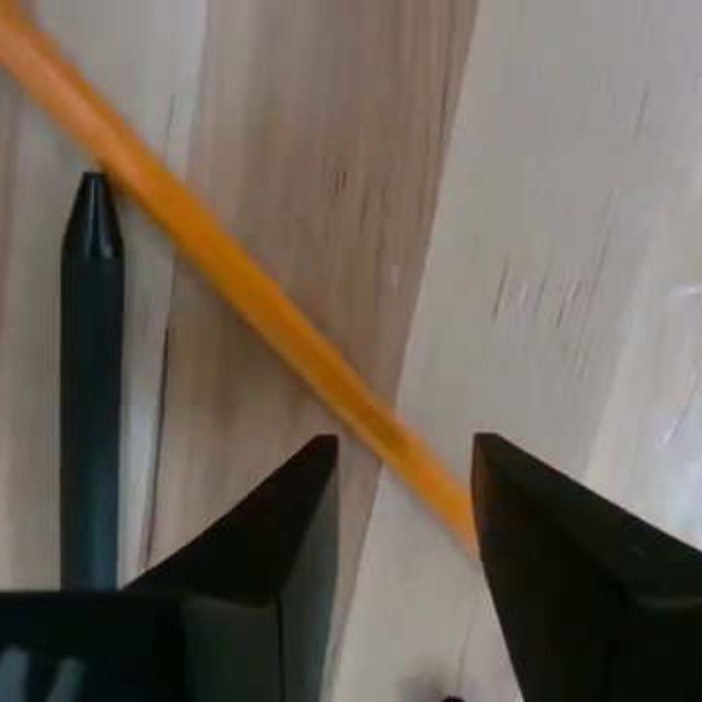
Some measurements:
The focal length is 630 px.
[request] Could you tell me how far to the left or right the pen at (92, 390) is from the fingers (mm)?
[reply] 55 millimeters to the left
